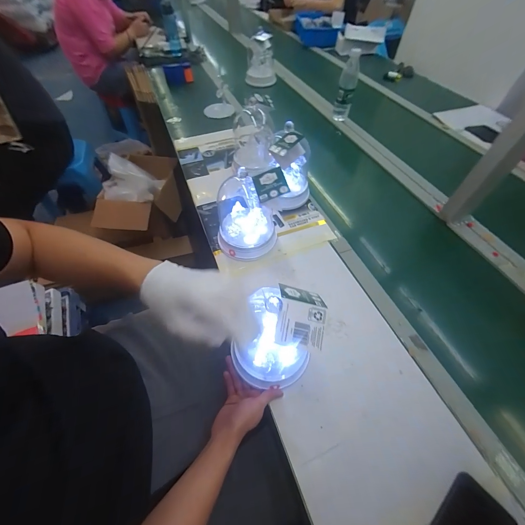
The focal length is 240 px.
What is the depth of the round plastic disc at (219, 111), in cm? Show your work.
Edges: (203, 113), (234, 108)
Real span ≈ 13.6 cm
Span in pixels = √((234 - 203)² + (113 - 108)²) = 31 px
Distance = focal length × real span / span in pixels = 240 × 13.6 / 31 = 105.3 cm
